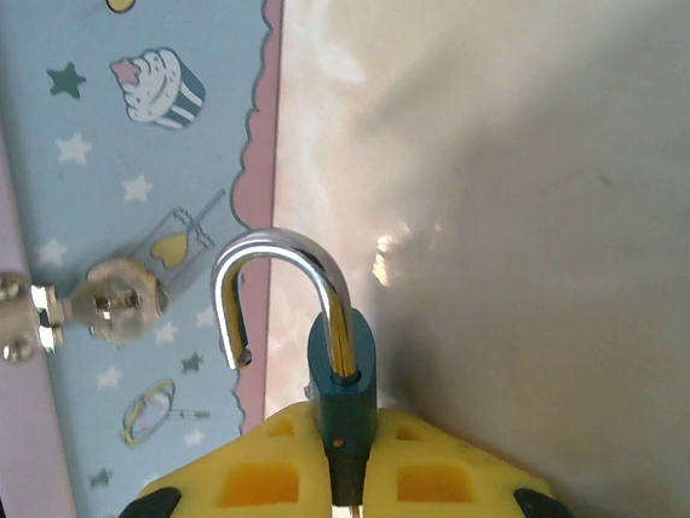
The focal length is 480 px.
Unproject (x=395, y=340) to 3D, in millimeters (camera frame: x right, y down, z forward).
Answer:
(10, 16, 94)

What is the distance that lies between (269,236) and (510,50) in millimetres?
42

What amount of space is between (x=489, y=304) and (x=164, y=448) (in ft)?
0.39

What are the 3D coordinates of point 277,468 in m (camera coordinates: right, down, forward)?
(-0.010, 0.032, 0.072)

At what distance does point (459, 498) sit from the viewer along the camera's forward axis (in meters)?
0.07

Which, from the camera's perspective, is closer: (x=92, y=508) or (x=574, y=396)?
(x=574, y=396)

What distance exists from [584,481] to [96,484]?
0.13 meters

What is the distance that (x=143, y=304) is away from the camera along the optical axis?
122 millimetres

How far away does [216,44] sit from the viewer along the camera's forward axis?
109mm

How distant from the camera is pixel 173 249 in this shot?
123 mm

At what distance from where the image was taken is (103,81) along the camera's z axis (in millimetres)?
100

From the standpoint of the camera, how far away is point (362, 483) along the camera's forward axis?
83 mm

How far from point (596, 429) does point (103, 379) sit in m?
0.12

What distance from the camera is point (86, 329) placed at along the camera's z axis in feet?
0.39

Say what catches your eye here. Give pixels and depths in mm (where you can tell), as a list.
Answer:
- key (356, 517)
- padlock (341, 379): 76 mm

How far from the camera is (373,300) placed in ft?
0.32

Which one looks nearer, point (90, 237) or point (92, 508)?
point (90, 237)

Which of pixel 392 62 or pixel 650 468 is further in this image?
pixel 392 62
